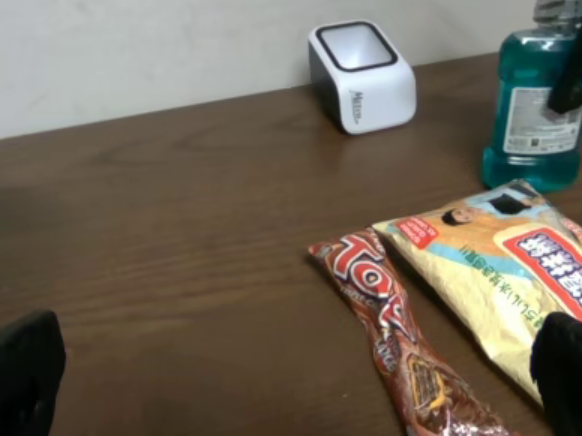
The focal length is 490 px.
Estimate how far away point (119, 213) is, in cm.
42.4
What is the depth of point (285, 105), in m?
0.595
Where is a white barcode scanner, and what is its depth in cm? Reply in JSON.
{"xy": [362, 75], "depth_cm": 49.5}
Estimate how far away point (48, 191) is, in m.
0.462
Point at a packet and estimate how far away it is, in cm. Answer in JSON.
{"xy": [516, 265], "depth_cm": 28.2}
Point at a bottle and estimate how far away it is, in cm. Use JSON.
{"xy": [533, 153], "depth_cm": 39.4}
